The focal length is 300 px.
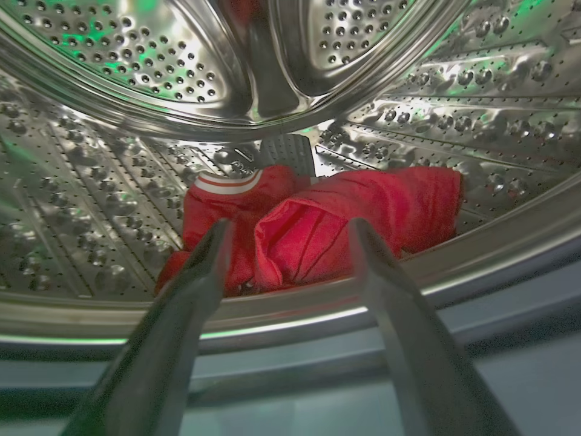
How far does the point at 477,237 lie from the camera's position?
14.9cm

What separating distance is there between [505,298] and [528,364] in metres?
0.03

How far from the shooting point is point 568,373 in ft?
0.32

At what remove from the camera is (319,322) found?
0.17 metres

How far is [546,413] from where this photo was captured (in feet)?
0.33

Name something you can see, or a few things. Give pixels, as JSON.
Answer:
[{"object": "shiny perforated steel drum", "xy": [63, 181]}, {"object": "white striped band", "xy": [228, 186]}]

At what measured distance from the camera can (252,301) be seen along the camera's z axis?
187 mm

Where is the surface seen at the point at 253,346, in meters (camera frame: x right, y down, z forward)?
(-0.020, 0.072, 0.168)

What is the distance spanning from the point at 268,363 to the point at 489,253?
12.5 cm

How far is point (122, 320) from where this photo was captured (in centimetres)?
16.1

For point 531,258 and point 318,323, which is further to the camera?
point 318,323

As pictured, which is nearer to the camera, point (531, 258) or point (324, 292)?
point (531, 258)

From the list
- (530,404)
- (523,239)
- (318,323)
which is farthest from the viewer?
(318,323)

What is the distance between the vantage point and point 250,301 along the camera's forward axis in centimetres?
18.7

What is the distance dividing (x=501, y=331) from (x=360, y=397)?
0.07 metres

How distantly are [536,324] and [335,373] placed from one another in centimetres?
9.0

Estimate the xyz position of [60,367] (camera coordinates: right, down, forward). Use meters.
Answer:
(-0.109, 0.071, 0.142)

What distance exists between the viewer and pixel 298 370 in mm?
157
